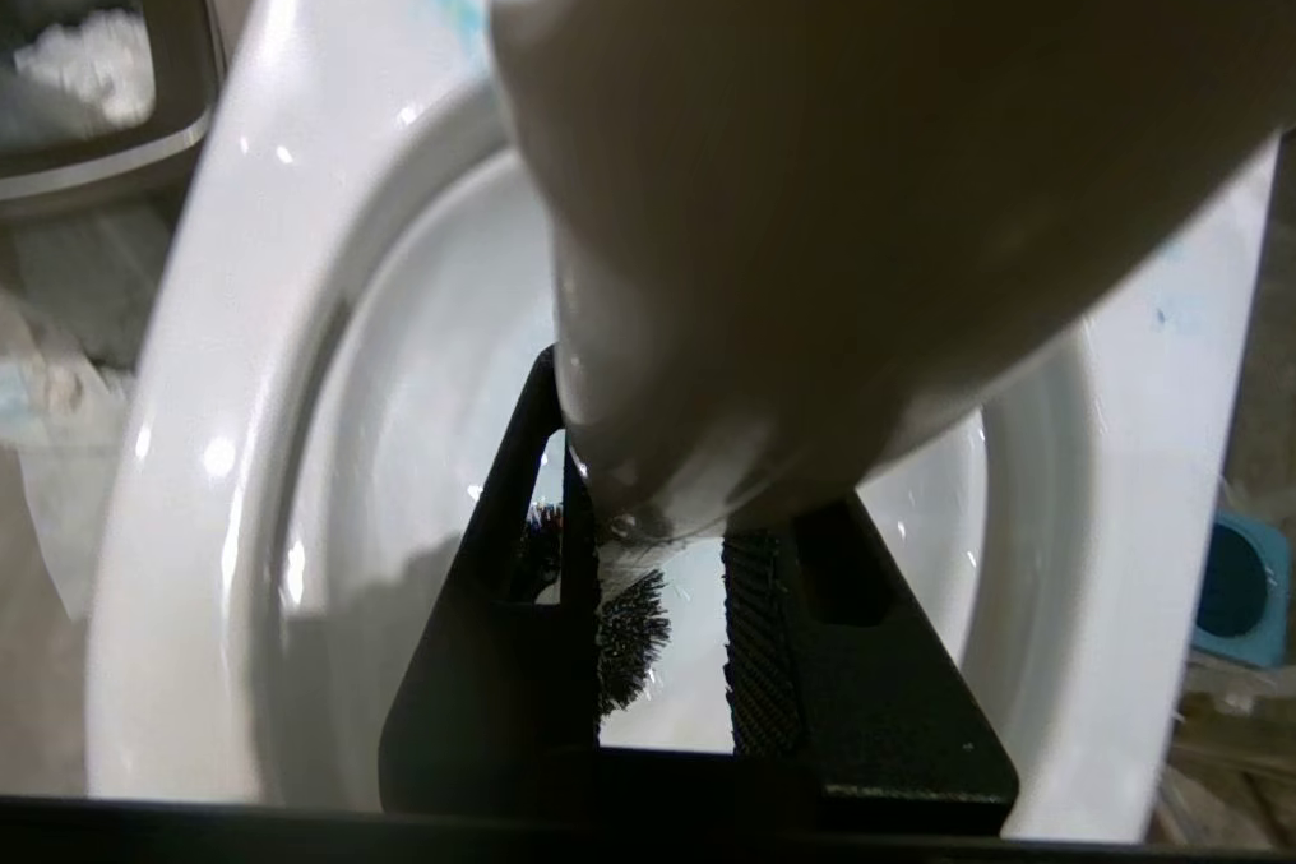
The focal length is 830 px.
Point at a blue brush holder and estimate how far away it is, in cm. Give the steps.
Location: (1241, 578)
Edge pixels: (1235, 665), (1261, 522)
Size in pixels = √((1261 - 1235)² + (665 - 522)²) = 145 px
Physical size ≈ 10.3 cm
Depth = focal length · physical size / size in pixels = 830 · 10.3 / 145 = 59.0 cm
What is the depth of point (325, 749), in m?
0.283
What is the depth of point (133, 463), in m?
0.249
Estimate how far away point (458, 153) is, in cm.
32.3
